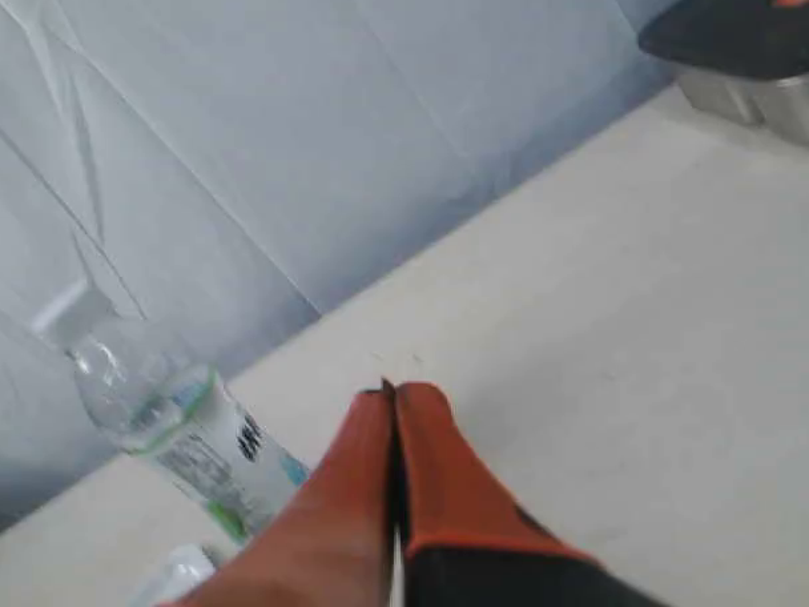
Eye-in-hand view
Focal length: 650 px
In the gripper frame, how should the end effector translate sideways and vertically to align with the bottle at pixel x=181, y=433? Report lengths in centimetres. Left: 12.0 cm, down: 15.1 cm
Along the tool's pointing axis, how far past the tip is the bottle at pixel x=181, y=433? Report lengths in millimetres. 221 mm
